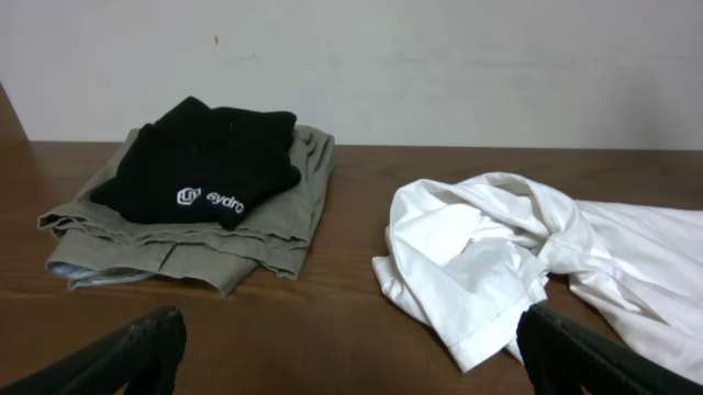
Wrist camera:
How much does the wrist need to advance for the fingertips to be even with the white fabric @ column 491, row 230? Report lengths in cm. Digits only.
23.1
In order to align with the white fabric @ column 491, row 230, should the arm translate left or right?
right
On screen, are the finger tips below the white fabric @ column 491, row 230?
yes
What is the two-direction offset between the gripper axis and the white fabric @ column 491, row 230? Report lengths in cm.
right by 13.5 / down by 11.1
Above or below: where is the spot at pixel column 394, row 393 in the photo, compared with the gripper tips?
below
